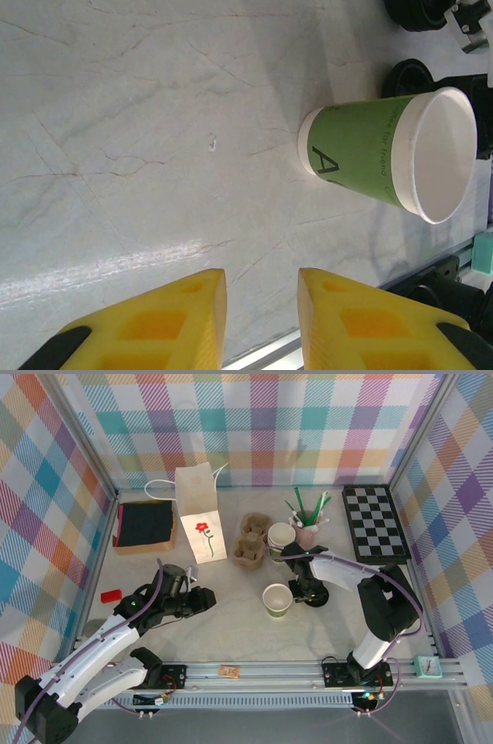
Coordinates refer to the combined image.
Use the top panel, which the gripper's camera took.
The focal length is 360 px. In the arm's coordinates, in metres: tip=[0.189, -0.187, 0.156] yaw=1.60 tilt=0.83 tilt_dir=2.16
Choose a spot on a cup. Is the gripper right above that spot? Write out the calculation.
Cup: pixel (383, 154)
Going straight down, the gripper lands at: (85, 207)
Error right in the picture ~ 0.156 m
Error up in the picture ~ 0.024 m
Picture right, in the arm's axes = (cos(yaw), sin(yaw)) = (cos(1.60), sin(1.60)) = (-0.029, 1.000)
Picture up, in the arm's axes = (-sin(yaw), cos(yaw)) = (-1.000, -0.029)
Move = error right * picture right + error up * picture up = 0.156 * (-0.029, 1.000) + 0.024 * (-1.000, -0.029) = (-0.029, 0.155) m
New position = tip + move = (0.189, -0.187) + (-0.029, 0.155) = (0.160, -0.032) m
Length of the move = sqrt((-0.029)**2 + 0.155**2) = 0.158 m
Lined up (within 0.02 m)? 0.158 >= 0.02, so no
